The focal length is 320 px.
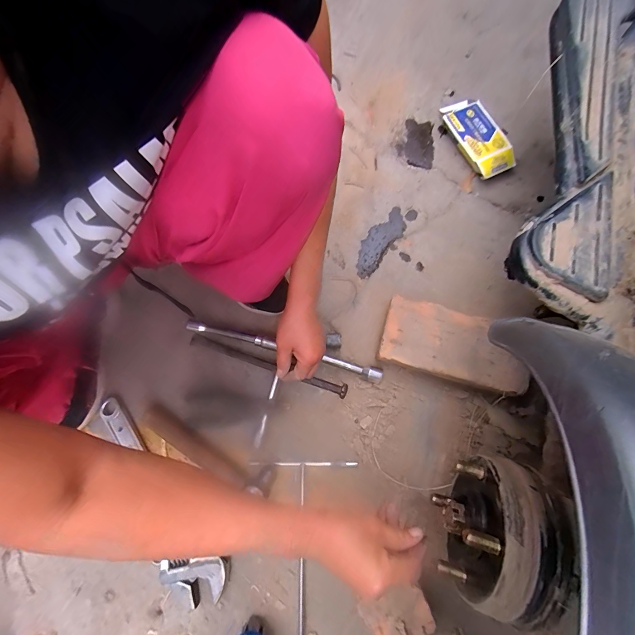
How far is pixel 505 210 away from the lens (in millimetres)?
643

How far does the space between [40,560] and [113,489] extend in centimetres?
43.9

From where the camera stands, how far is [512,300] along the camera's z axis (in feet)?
1.851

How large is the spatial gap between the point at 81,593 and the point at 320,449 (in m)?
0.433

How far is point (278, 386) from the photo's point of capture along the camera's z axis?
56.3 centimetres

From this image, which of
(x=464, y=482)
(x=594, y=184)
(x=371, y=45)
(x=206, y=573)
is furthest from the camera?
(x=371, y=45)

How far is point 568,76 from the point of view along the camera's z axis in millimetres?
475

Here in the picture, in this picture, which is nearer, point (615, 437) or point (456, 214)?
point (615, 437)

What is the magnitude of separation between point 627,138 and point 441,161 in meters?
0.297

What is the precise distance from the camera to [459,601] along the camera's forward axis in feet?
1.568

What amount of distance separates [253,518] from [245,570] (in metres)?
0.294

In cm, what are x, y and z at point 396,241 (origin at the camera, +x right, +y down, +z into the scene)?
(15.6, -15.1, 62.8)

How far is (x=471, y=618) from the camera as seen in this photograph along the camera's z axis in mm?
471

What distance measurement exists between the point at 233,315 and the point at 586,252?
0.539 metres

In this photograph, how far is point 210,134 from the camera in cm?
19.2

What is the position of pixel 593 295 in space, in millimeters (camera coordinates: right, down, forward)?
(318, -25, 365)

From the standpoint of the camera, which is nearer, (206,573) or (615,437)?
(615,437)

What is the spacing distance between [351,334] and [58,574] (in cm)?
61.0

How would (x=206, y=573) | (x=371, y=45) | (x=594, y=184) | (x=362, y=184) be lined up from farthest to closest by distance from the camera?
1. (x=371, y=45)
2. (x=362, y=184)
3. (x=206, y=573)
4. (x=594, y=184)

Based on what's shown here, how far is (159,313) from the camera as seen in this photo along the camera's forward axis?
611 mm

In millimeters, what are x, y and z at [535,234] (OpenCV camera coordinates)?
(267, -101, 389)

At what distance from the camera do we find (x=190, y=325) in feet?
1.816
